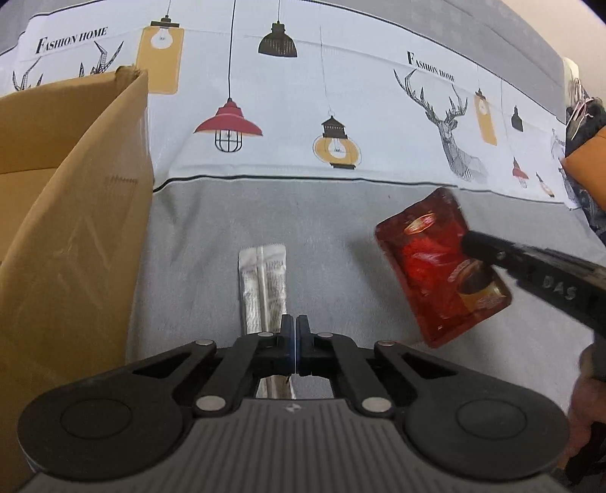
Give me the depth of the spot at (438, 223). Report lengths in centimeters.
18.9 centimetres
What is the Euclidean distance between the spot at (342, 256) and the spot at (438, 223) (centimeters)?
9.2 centimetres
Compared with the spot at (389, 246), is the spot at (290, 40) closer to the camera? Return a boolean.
False
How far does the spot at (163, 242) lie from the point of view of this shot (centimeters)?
22.8 centimetres
